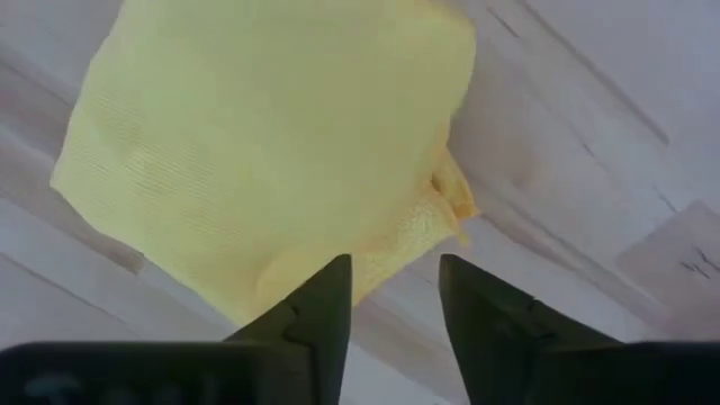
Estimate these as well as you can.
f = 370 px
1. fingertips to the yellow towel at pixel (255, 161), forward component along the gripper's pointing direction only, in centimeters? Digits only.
5.3
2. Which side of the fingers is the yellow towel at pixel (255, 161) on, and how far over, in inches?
left: 2.2
